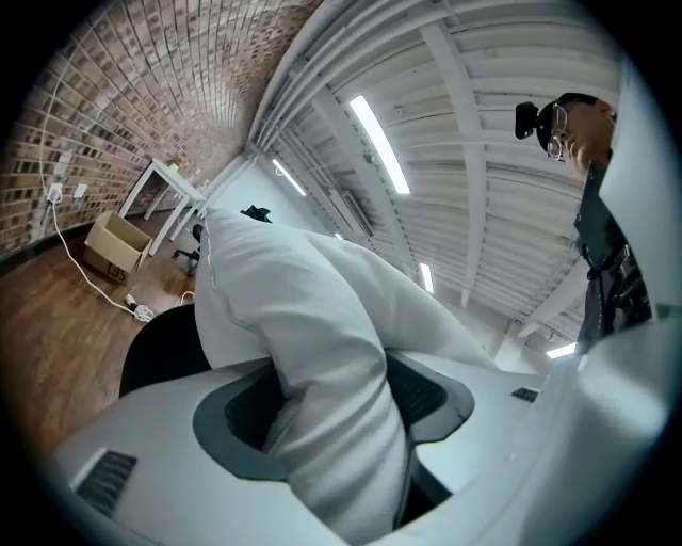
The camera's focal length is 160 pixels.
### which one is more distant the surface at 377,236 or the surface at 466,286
surface at 377,236

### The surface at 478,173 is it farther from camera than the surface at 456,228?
nope

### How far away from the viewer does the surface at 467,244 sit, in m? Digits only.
2.44

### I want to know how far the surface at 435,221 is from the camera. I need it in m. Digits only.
2.60

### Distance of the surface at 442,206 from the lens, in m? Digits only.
2.21

